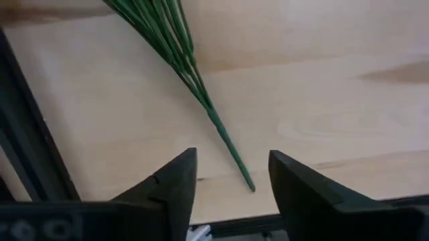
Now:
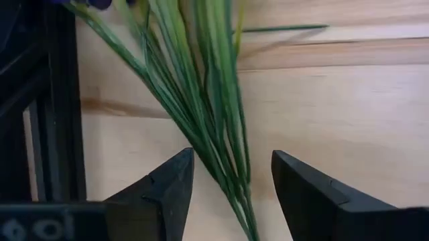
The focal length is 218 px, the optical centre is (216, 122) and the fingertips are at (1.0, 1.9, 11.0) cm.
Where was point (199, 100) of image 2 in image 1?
out of view
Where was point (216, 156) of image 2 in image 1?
[162, 39]
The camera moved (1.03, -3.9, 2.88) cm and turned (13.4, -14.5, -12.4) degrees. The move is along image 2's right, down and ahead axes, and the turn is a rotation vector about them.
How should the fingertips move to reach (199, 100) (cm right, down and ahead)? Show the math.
In image 1: out of view, so can't triangulate
Depth by eye ≈ 11.8 cm
Right of the camera = (x - centre x) * depth / focal length = (199 - 216) * 11.8 / 218 = -0.9 cm
Down from the camera = (y - centre y) * depth / focal length = (100 - 122) * 11.8 / 218 = -1.2 cm
Offset = (right, down, depth) - fingertips = (-0.9, -1.2, 11.8) - (1.0, 1.9, 11.0) = (-1.9, -3.1, 0.8) cm
Is that point where the fingertips would close? no
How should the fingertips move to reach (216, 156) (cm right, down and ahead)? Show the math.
In image 1: (162, 39)
Lens distortion: small
Corrected for the turn = (162, 39) rotated by (-13.4, 14.5, 12.4) degrees = (232, 91)
Disparity in y = 91 - 156 = -65 px
Pixels from centre = 91 - 122 = -31 px
Depth = (focal length * move down - pixels from centre * move ahead) / disparity = (218 * (-3.9) - (-31) * 2.88) / (-65) = (-850.2 - (-89.28)) / (-65) = -760.92 / (-65) = 11.7 cm
Right of the camera = (x - centre x) * depth / focal length = (216 - 216) * 11.7 / 218 = 0.0 cm
Down from the camera = (y - centre y) * depth / focal length = (156 - 122) * 11.7 / 218 = 1.8 cm
Offset = (right, down, depth) - fingertips = (0.0, 1.8, 11.7) - (1.0, 1.9, 11.0) = (-1.0, -0.1, 0.7) cm
Is that point where the fingertips would close? maybe
